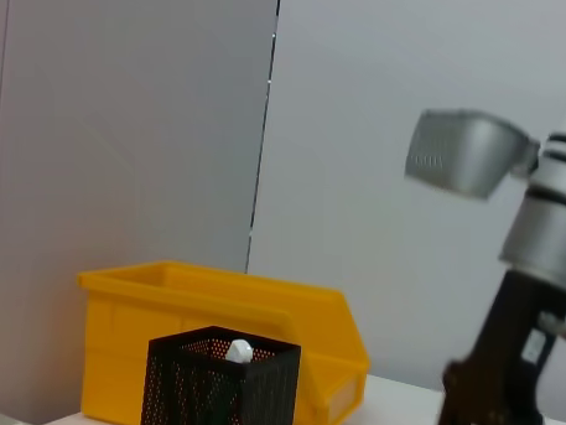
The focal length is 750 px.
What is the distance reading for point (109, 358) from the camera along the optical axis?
1.980 ft

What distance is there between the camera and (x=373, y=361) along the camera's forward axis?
898mm

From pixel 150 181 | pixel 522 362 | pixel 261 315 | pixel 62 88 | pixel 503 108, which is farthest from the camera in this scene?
pixel 503 108

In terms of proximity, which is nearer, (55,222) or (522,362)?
(522,362)

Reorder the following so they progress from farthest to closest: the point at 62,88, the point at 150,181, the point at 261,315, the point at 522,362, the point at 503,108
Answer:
the point at 503,108 → the point at 150,181 → the point at 62,88 → the point at 261,315 → the point at 522,362

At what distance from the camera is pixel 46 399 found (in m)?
0.649

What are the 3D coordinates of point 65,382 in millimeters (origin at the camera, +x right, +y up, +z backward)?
(-191, -149, -666)

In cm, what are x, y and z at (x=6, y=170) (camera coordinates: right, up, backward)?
(-20.8, 3.2, -58.2)

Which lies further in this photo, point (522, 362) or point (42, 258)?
point (42, 258)

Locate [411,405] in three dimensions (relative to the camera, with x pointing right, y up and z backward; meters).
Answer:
(0.131, -0.197, -0.760)

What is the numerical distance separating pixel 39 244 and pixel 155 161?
0.533ft

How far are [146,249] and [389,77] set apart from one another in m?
0.348

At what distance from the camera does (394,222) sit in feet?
2.897

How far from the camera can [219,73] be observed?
2.710 feet

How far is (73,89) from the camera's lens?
634 mm

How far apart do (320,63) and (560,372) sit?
0.449m

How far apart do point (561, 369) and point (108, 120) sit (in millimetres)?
555

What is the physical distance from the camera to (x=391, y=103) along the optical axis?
0.879 meters

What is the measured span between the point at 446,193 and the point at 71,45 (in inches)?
17.53

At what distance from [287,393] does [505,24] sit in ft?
1.771

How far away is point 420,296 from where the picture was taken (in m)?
0.877

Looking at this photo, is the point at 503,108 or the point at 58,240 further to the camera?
the point at 503,108

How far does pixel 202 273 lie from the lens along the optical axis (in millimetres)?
708
